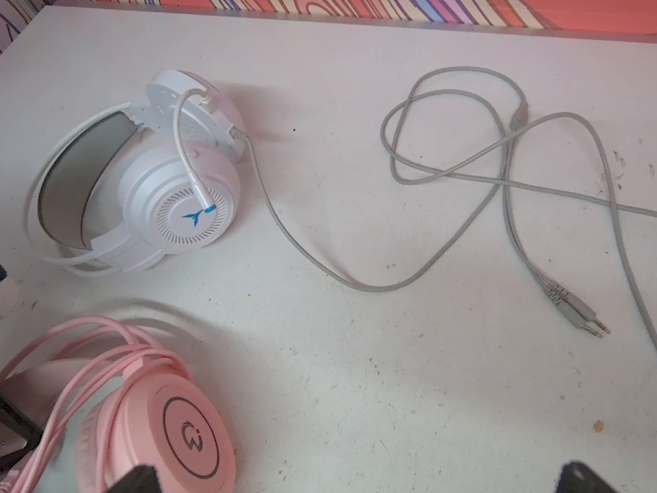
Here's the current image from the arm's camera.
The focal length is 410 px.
Gripper's leading side when heading for the pink headphones at (175, 438), camera view: left or right?
left
Sweeping your gaze down the frame from its upper edge, which would you notice first, the white headphones at (149, 189) or the pink headphones at (175, 438)?
the white headphones
